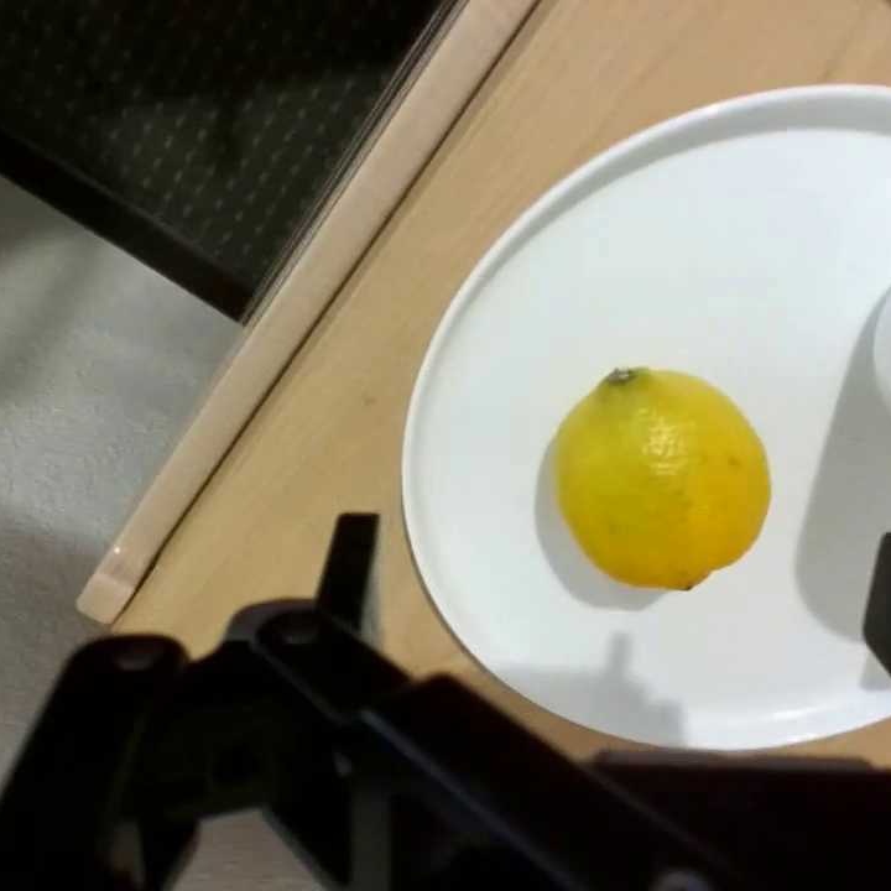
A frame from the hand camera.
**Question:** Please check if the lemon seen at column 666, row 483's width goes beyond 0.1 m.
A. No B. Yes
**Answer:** A

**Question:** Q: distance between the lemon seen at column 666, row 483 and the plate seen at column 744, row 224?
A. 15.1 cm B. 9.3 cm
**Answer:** B

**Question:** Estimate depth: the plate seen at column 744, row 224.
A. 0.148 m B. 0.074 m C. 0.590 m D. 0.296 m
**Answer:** D

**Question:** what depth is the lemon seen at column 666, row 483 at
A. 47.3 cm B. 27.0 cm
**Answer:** B

